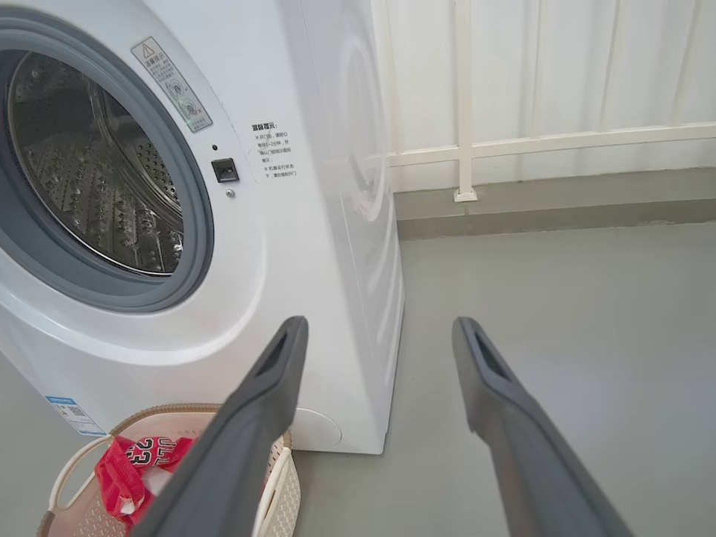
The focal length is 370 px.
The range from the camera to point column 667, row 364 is 62.5 centimeters.
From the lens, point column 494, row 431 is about 7.6 centimeters away.
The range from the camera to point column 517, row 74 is 110.7 centimeters.
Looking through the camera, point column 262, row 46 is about 29.4 centimeters away.
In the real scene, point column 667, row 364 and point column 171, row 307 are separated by 83.0 centimeters, point to point.
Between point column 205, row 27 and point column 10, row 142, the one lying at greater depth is point column 10, row 142.
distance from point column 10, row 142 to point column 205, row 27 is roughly 39.7 centimeters
